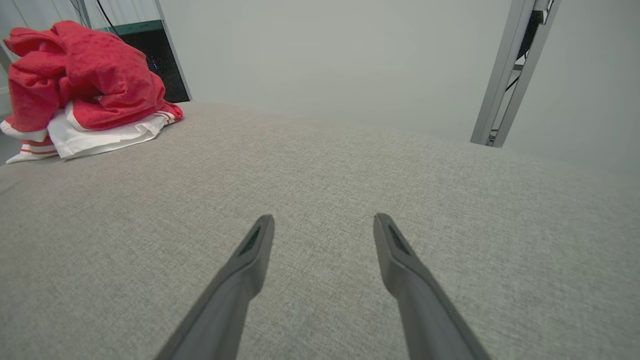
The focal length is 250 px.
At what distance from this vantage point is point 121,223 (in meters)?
0.191

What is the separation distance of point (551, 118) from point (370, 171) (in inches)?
17.03

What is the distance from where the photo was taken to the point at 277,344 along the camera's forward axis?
0.375ft

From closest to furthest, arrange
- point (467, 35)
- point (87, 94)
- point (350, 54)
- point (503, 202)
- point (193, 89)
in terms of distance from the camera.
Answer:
point (503, 202) → point (87, 94) → point (467, 35) → point (350, 54) → point (193, 89)

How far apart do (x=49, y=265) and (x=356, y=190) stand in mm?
227

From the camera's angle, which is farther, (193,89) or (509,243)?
(193,89)

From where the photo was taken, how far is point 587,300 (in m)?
0.119

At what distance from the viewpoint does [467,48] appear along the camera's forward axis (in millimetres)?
436

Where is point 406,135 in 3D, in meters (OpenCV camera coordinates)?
(0.110, -0.055, 0.309)

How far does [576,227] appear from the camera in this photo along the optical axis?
161mm

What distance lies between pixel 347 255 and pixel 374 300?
0.101 feet

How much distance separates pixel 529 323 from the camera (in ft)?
0.370

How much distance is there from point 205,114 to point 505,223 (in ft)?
1.365

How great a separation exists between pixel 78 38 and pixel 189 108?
0.190 meters

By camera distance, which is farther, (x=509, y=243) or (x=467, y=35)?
(x=467, y=35)

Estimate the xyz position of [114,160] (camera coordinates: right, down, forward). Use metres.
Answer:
(-0.235, -0.023, 0.285)

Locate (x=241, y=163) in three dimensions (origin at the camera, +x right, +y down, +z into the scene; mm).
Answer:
(-76, -17, 250)

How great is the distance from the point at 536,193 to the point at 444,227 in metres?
0.098

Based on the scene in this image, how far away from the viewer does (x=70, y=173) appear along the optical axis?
0.270 m

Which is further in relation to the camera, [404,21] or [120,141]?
[404,21]

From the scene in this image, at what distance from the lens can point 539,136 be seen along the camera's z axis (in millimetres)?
452

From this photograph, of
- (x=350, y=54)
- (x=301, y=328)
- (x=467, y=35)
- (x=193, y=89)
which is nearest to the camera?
(x=301, y=328)

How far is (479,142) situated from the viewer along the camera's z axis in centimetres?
51.1
